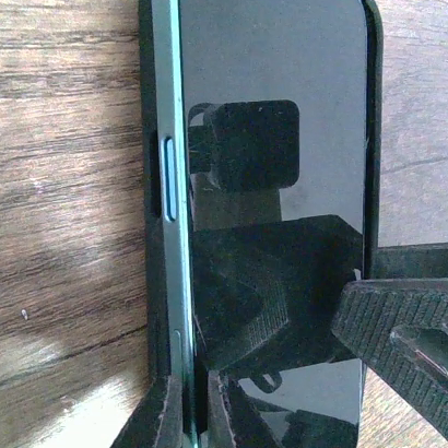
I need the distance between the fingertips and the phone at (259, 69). around 0.078 m
